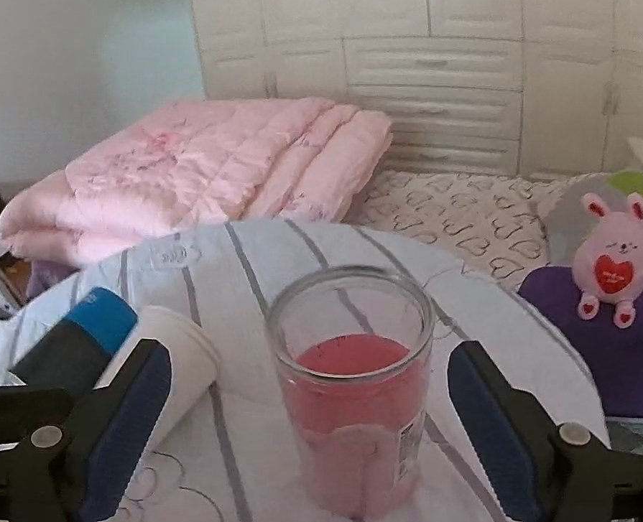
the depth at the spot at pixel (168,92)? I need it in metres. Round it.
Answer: The spot at pixel (168,92) has a depth from the camera of 2.9 meters.
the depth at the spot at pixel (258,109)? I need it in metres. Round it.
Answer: The spot at pixel (258,109) has a depth from the camera of 1.5 meters.
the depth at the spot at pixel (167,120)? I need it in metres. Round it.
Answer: The spot at pixel (167,120) has a depth from the camera of 1.5 meters.
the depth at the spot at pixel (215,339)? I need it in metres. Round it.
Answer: The spot at pixel (215,339) has a depth from the camera of 0.4 meters.
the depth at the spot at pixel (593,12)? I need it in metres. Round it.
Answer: The spot at pixel (593,12) has a depth from the camera of 1.3 meters.
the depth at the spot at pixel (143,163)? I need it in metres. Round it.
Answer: The spot at pixel (143,163) has a depth from the camera of 1.2 meters.
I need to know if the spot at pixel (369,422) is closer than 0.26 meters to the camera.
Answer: yes
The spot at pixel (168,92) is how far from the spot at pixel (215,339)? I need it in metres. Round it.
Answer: In the real scene, the spot at pixel (215,339) and the spot at pixel (168,92) are separated by 3.0 meters, point to point.
